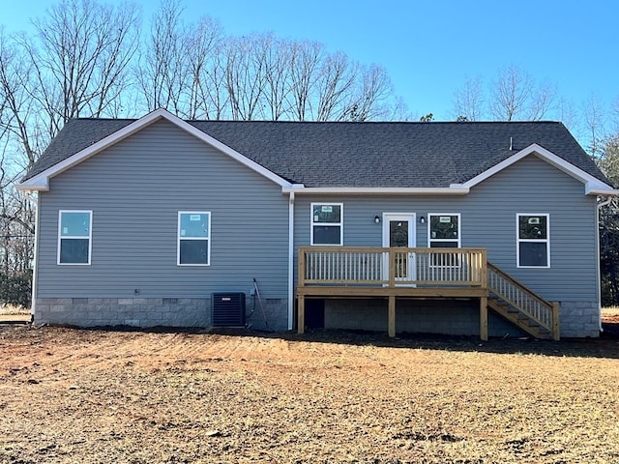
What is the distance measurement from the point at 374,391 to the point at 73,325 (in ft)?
29.1

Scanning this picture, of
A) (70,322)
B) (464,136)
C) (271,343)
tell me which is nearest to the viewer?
(271,343)

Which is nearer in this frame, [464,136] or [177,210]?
[177,210]

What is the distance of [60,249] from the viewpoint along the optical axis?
512 inches

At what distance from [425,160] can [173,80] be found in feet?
63.9

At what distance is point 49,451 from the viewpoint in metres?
4.38

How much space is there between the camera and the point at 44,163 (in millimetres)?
13586

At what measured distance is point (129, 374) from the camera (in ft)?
24.6

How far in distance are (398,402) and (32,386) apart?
14.6ft

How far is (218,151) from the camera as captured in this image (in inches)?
526

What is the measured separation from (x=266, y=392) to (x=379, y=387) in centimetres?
145

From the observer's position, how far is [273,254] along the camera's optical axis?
1322 centimetres

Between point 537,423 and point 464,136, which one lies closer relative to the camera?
point 537,423

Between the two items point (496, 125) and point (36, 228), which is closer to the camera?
point (36, 228)

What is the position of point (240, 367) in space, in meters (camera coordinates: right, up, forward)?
(-1.02, -2.00, 8.17)

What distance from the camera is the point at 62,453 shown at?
4340mm

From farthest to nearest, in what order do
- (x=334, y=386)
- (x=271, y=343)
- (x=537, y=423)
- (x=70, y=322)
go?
(x=70, y=322)
(x=271, y=343)
(x=334, y=386)
(x=537, y=423)

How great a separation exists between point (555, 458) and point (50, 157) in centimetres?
1321

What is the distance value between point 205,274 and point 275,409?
25.4 feet

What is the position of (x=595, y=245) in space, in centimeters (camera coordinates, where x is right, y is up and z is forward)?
(682, -31, 1322)

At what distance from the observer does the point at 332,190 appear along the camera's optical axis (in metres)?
13.1

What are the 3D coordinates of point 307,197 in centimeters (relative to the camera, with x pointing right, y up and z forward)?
(-6, 83, 1337)

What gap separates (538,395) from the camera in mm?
6512
